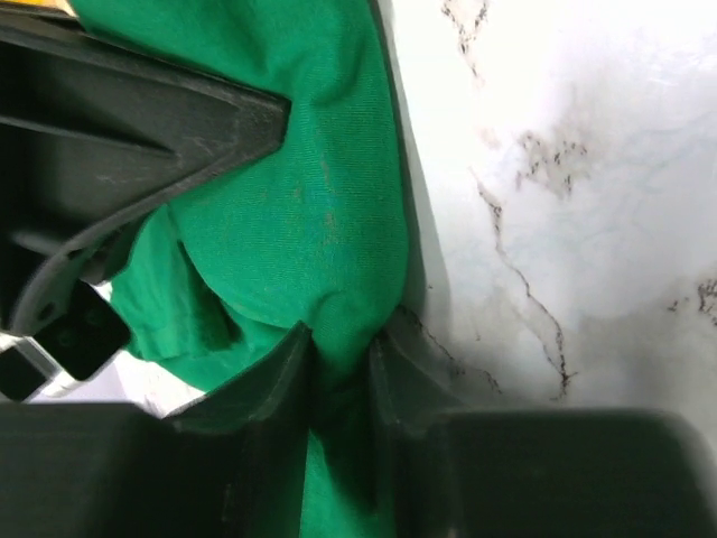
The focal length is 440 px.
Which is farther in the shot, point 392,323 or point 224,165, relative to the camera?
point 392,323

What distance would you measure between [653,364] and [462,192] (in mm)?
57

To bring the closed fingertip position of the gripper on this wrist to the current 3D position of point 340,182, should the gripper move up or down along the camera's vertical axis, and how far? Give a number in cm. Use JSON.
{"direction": "up", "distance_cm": 4.3}

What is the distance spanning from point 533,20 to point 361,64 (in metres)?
0.042

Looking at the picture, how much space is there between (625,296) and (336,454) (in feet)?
0.279

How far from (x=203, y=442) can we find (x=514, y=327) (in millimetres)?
88

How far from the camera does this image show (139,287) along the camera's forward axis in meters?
0.271

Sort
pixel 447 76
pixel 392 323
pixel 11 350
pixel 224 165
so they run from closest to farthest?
pixel 447 76, pixel 224 165, pixel 392 323, pixel 11 350

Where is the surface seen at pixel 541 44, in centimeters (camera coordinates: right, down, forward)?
(3.7, -4.7, 8.8)

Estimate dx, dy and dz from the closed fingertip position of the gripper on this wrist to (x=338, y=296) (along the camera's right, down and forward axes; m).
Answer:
(0.000, -0.013, -0.027)

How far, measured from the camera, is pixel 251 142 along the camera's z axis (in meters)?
0.122

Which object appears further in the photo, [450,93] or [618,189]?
[450,93]

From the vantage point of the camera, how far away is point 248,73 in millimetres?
117

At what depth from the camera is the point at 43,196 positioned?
5.33 inches

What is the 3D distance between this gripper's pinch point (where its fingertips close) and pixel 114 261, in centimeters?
10.6

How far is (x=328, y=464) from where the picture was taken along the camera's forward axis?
12.5 centimetres

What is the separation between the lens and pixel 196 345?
0.222 metres

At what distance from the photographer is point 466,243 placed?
0.116 m

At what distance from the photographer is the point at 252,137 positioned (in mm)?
121

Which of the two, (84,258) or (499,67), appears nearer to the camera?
(499,67)

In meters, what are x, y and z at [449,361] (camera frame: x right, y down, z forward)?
(0.027, 0.026, 0.133)

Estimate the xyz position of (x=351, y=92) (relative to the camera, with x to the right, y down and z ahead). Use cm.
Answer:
(-0.3, -4.7, 11.3)

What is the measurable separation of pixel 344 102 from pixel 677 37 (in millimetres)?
70

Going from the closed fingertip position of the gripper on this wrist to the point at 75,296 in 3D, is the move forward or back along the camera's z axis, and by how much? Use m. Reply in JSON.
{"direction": "forward", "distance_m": 0.059}

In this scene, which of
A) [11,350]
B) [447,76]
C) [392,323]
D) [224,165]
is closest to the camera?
[447,76]

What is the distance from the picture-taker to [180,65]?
0.387 ft

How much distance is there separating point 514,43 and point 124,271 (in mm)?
264
